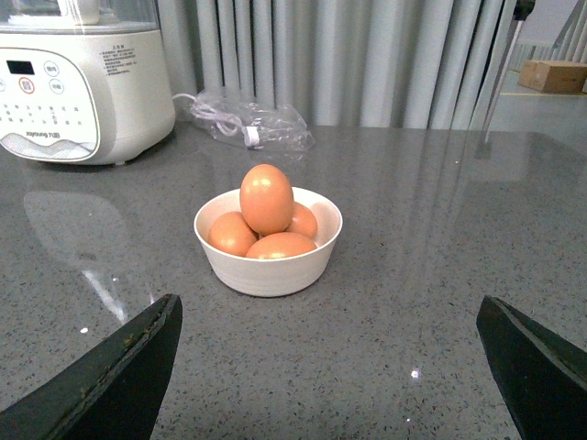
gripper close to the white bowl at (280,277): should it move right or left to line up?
left
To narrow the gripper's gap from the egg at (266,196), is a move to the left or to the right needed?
left
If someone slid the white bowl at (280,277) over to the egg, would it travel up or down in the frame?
up
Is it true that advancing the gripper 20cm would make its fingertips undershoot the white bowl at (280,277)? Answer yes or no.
no
